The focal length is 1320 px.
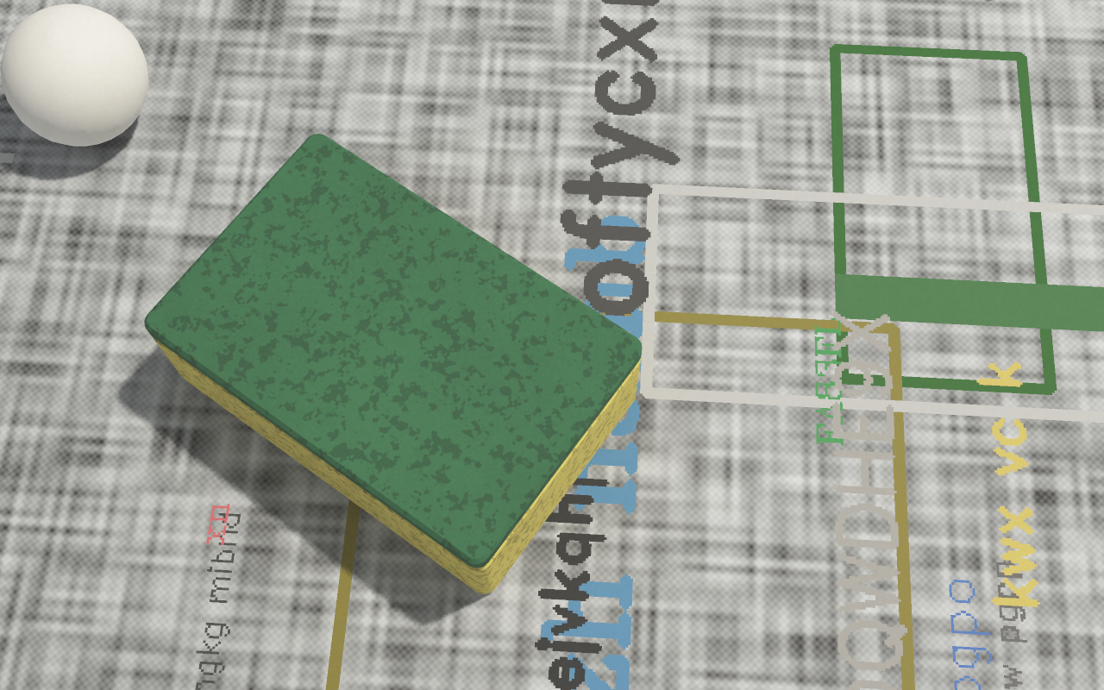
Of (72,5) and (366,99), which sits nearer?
(72,5)

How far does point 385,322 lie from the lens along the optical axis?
1.083ft

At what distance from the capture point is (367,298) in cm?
33.3

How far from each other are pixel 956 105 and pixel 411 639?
0.222 m

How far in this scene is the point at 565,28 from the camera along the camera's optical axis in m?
0.407

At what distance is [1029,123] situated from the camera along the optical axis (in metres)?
0.392

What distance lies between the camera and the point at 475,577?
0.321m

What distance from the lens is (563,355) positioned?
32.6 cm

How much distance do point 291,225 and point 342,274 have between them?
2.0 centimetres

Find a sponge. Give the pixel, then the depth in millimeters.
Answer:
[400,358], 326 millimeters

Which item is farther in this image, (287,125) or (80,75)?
(287,125)

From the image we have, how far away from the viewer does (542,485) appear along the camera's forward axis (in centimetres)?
31.5

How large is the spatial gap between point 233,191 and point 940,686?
23.7 cm

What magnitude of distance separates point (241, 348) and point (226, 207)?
0.072m

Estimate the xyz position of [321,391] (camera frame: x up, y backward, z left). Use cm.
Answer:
(-1.1, -32.3, 5.6)

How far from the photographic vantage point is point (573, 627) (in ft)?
1.106

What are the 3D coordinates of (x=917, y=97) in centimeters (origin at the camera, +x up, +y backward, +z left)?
(7.4, -39.6, -10.9)

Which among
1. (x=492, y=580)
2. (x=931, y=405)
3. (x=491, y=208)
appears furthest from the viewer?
(x=491, y=208)
